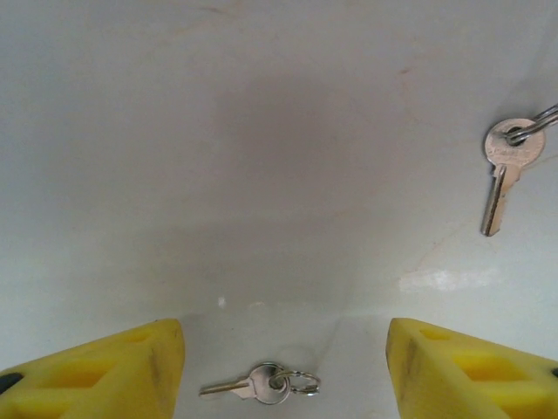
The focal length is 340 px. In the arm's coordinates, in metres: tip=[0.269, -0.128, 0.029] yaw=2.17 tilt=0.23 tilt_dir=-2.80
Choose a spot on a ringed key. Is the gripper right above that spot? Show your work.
Ringed key: at (260, 385)
Going straight down, the gripper lands at: (282, 311)
Offset right in the picture ≈ -0.008 m
Offset up in the picture ≈ -0.027 m
Picture right, in the arm's axes = (cos(yaw), sin(yaw)) = (cos(2.17), sin(2.17)) = (-0.564, 0.826)
Picture up, in the arm's axes = (-sin(yaw), cos(yaw)) = (-0.826, -0.564)
Move = offset right × picture right + offset up × picture up = -0.008 × (-0.564, 0.826) + (-0.027) × (-0.826, -0.564) = (0.027, 0.009) m
New position = tip + move = (0.269, -0.128) + (0.027, 0.009) = (0.296, -0.119) m
Length of the move = √(0.027² + 0.009²) = 0.028 m
Lined up (within 0.02 m)? 0.028 ≥ 0.02, so no
